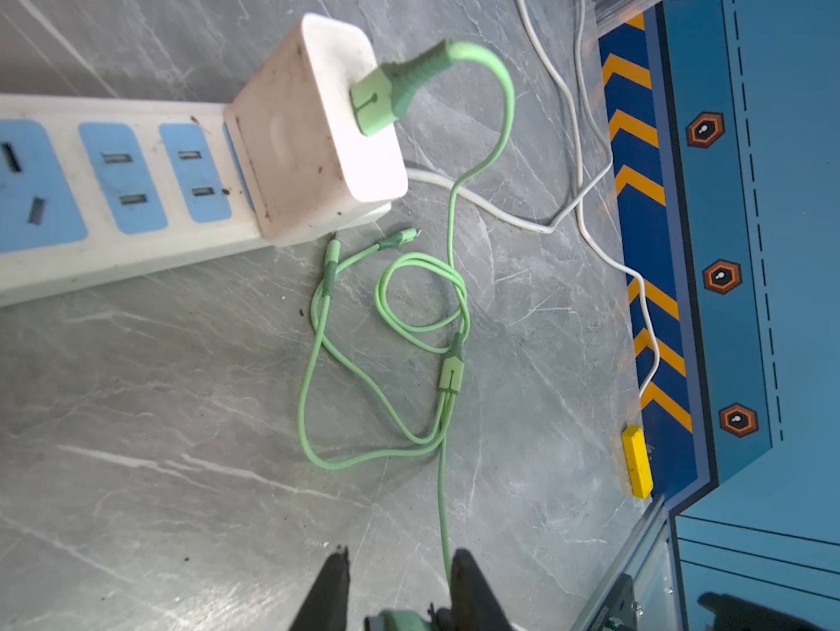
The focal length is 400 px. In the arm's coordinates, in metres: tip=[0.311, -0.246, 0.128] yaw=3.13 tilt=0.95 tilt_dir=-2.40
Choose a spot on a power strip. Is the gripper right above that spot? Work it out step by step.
Power strip: at (14, 197)
Spot straight below the gripper: (219, 496)
Gap right in the image: about -0.073 m
Gap up in the image: about 0.092 m
Image right, in the arm's axes = (cos(yaw), sin(yaw)) = (cos(3.13), sin(3.13)) = (-1.000, 0.012)
Image up, in the arm's axes = (-sin(yaw), cos(yaw)) = (-0.012, -1.000)
Move = gap right * image right + gap up * image up = -0.073 * (-1.000, 0.012) + 0.092 * (-0.012, -1.000) = (0.072, -0.093) m
Goal = tip + move = (0.311, -0.246) + (0.072, -0.093) = (0.383, -0.339) m
Length of the move = sqrt(0.072^2 + (-0.093)^2) = 0.118 m
Lined up (within 0.02 m)? 0.118 >= 0.02, so no
